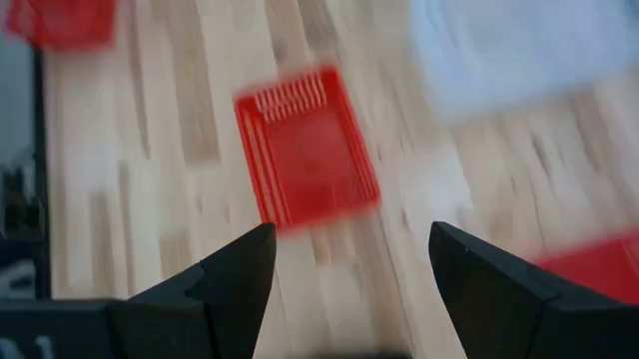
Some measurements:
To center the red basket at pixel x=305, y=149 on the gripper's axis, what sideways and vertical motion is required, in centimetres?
3.2 cm left; 4.1 cm down
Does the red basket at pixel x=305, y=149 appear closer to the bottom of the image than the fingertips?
no
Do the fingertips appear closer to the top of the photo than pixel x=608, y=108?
no
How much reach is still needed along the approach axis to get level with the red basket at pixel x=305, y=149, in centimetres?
26.8 cm
